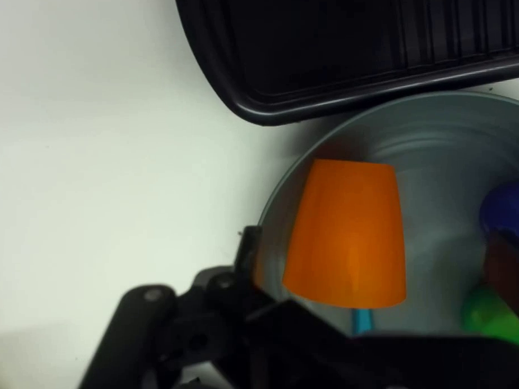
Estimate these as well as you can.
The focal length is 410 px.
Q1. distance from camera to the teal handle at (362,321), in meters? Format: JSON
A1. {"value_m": 0.317}

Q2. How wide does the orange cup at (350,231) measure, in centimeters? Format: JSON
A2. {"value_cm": 6.6}

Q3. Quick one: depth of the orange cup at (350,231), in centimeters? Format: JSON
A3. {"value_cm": 23.0}

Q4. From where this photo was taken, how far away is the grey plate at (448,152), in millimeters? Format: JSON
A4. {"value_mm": 279}

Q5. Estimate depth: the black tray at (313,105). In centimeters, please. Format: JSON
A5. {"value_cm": 24.9}

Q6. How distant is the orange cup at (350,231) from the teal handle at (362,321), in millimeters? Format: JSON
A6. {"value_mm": 118}

